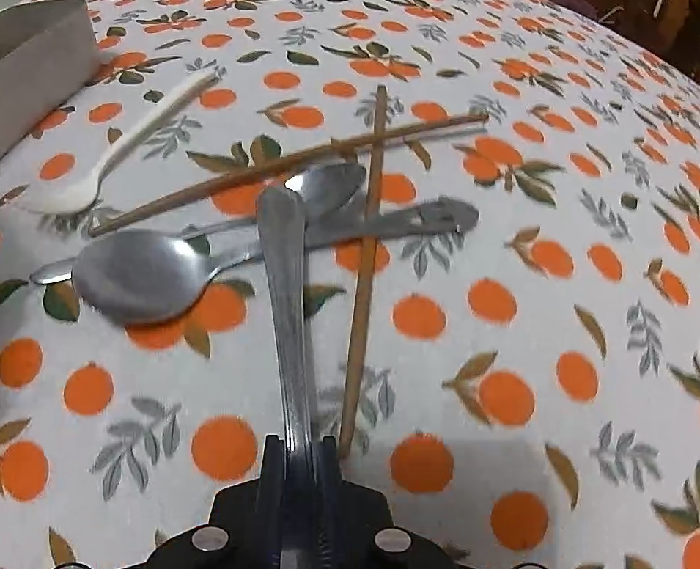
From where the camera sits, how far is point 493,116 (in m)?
0.25

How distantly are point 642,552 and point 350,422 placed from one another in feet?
0.41

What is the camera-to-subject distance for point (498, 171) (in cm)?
22.2

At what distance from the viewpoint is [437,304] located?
0.555 feet

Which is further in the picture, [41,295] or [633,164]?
[633,164]

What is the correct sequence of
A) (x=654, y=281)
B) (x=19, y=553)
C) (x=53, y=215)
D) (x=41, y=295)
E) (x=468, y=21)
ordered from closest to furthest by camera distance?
(x=19, y=553) → (x=41, y=295) → (x=53, y=215) → (x=654, y=281) → (x=468, y=21)

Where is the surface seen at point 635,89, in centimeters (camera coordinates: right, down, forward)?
(28.0, -19.7, 34.5)

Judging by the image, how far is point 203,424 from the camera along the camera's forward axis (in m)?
0.13

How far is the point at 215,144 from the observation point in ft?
0.69

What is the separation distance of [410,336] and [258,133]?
0.13 meters

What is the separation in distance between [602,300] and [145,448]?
7.65 inches

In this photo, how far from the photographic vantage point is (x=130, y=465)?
121 millimetres

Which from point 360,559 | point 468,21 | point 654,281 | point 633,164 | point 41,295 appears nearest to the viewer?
point 360,559

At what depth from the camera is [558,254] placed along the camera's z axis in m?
0.19

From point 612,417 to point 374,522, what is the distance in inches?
4.72

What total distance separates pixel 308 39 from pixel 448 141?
0.454 ft

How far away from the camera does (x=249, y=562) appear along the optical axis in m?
0.07

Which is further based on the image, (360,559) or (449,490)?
(449,490)

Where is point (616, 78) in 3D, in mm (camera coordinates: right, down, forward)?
(261, -206, 349)

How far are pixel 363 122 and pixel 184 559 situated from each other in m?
0.22

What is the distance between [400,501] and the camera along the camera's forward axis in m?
0.13

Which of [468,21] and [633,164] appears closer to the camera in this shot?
[633,164]

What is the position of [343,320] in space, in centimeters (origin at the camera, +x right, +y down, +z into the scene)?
(-0.2, 1.3, 16.0)
